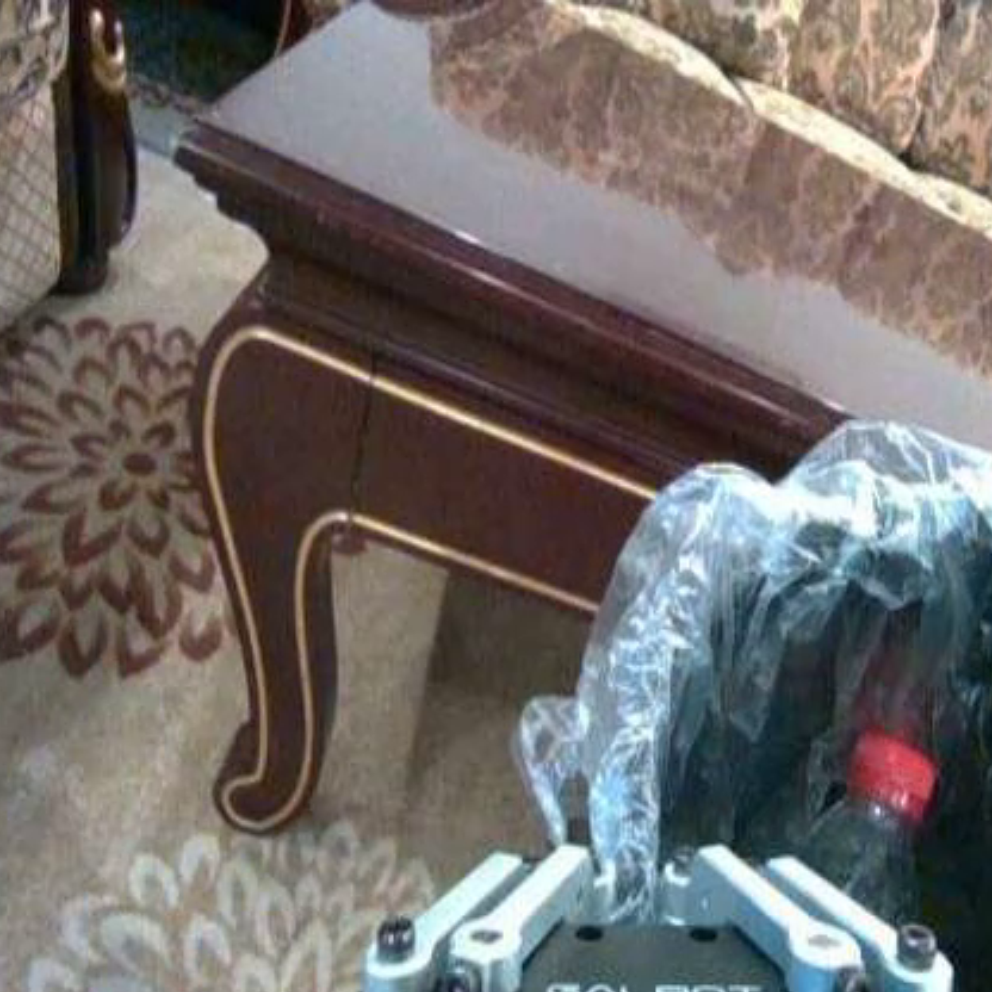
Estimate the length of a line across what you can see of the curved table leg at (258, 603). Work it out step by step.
Actual span ≈ 39.6 cm
Endpoints: (234, 827), (288, 336)
Apparent span = √((288 − 234)² + (827 − 336)²) = 494 px
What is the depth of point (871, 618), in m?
0.236
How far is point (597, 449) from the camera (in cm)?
56.5
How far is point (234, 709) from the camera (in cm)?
83.0
